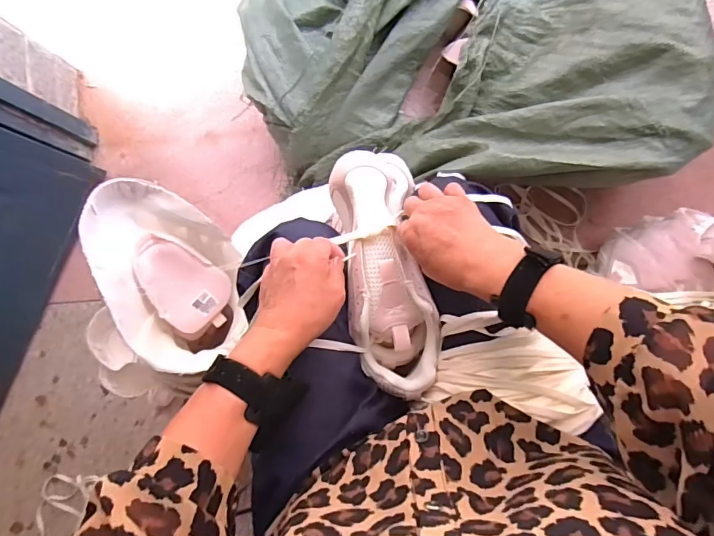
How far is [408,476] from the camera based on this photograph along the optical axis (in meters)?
0.330

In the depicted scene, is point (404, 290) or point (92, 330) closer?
point (404, 290)

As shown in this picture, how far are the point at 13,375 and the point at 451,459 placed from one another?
1.001 metres

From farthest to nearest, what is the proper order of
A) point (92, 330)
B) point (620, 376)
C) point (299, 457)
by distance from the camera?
1. point (92, 330)
2. point (299, 457)
3. point (620, 376)

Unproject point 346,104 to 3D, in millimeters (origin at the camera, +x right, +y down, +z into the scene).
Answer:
(-16, -262, 734)

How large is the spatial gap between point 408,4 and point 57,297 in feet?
2.979

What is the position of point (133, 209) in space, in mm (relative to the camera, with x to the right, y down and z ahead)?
(-249, -65, 527)

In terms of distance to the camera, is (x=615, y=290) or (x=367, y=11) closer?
(x=615, y=290)

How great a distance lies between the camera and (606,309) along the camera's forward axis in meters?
0.278

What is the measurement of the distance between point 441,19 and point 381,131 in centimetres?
19.2

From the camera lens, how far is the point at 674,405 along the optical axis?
0.236 meters

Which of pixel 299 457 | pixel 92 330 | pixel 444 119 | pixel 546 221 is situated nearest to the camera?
pixel 299 457

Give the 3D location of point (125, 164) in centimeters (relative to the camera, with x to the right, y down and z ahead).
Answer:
(-48.9, -21.9, 99.9)

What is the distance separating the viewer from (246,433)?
331mm

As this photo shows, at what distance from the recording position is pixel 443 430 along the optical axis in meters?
0.358

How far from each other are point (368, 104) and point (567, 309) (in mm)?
549

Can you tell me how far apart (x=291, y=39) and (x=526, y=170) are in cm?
44.5

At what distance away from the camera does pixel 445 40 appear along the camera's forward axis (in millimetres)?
791

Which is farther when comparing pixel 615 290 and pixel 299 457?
pixel 299 457

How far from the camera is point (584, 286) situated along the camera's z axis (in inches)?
11.70

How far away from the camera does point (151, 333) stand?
54.3cm

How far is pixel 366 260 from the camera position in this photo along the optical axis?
44.9 cm

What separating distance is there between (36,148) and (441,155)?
732 millimetres
